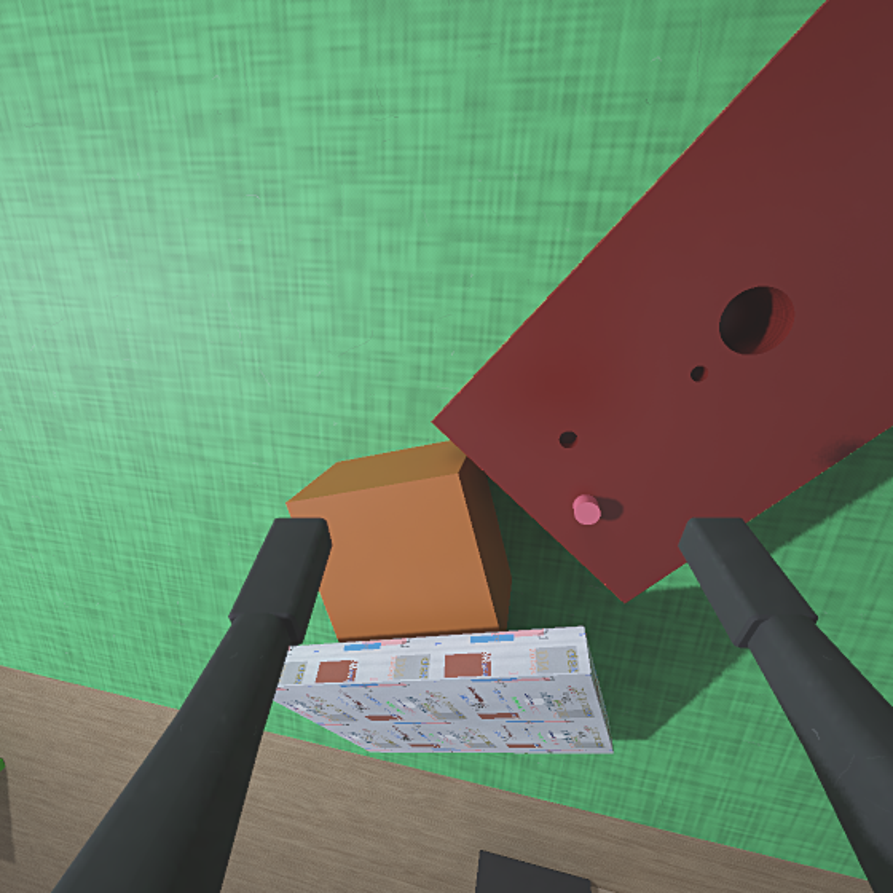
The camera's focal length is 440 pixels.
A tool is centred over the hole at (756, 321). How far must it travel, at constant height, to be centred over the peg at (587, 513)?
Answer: ~3.5 inches
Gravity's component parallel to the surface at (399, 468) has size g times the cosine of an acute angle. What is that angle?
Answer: ~0°
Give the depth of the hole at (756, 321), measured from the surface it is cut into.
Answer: ~1.1 inches
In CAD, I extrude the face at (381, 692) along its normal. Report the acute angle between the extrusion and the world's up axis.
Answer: ~28°
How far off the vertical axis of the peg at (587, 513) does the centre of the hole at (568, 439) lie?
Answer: ~1.2 inches
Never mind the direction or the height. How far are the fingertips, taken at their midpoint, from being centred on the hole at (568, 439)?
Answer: ~0.8 inches
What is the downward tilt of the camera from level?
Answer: ~68°
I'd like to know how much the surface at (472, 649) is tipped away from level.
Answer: ~62°
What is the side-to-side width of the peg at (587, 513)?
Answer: ~0.4 inches
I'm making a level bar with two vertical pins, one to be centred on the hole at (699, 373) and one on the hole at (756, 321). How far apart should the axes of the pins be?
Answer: ~0.9 inches
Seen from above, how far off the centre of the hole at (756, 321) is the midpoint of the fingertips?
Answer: ~3.3 inches
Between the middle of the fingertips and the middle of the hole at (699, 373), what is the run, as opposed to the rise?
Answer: ~2.5 inches
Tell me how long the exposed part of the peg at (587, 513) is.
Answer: ~0.3 inches
